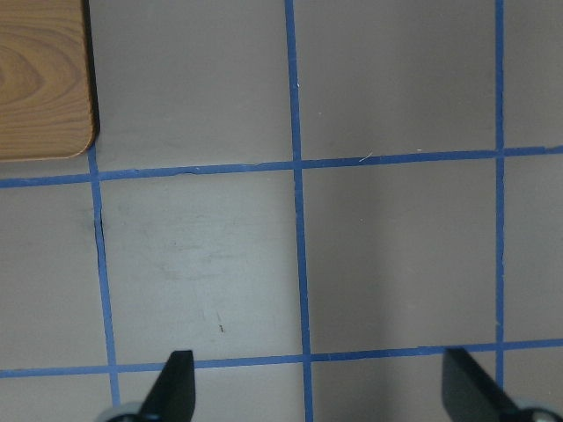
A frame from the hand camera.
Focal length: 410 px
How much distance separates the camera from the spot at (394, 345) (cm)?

50.1

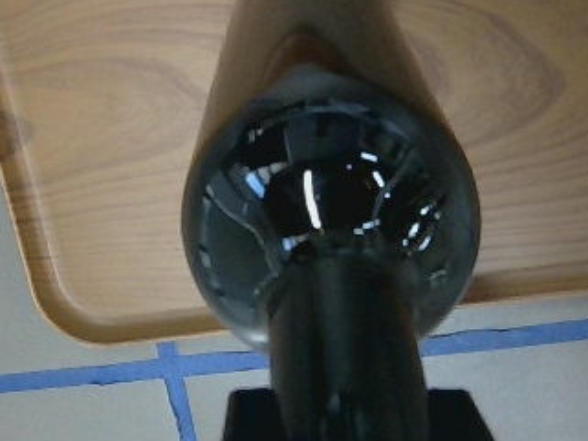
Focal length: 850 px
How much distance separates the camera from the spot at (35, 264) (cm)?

40.4

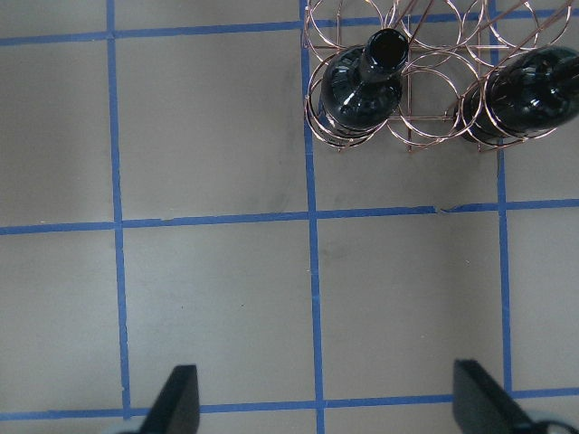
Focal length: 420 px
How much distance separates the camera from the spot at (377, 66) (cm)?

26.8

